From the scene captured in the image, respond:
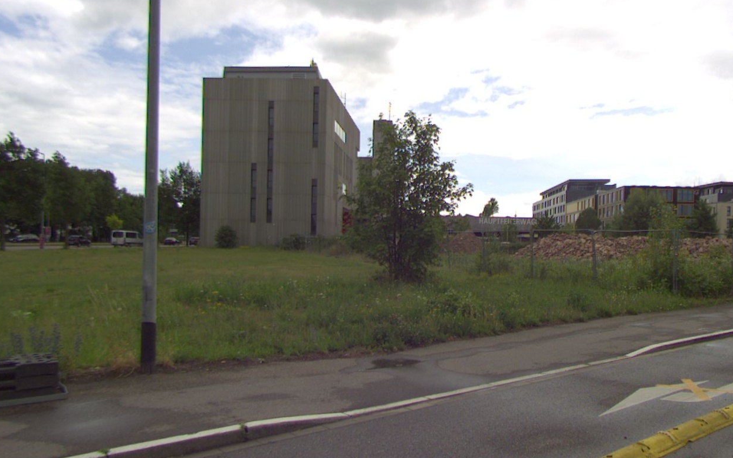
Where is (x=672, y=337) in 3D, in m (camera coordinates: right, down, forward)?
(5.10, 1.74, 9.34)

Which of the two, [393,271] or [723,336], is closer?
[723,336]

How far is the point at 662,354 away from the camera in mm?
8240

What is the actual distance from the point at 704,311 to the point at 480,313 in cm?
656

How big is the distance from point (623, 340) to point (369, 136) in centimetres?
1169

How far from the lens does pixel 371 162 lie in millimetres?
19234

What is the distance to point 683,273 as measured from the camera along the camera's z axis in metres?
15.4

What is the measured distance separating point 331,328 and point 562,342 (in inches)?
144

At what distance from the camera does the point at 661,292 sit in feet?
46.2

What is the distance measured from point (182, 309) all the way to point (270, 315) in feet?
5.36

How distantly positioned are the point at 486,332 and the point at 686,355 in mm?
3039

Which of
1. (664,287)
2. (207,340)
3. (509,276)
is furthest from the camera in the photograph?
(509,276)

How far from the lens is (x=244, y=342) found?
8.01 m

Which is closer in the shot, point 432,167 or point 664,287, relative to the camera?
point 664,287

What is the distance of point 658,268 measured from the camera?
16081mm

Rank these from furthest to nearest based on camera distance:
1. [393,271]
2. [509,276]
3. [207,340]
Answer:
[509,276] > [393,271] > [207,340]

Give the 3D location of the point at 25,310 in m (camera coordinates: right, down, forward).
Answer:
(-6.11, 1.42, 11.01)

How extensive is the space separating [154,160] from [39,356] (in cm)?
219

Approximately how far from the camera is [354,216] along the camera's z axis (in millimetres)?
18817

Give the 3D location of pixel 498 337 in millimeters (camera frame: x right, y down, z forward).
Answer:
(2177, 1716, 9460)

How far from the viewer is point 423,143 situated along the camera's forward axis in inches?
716

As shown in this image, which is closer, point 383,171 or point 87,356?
point 87,356

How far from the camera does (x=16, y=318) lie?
9757 mm
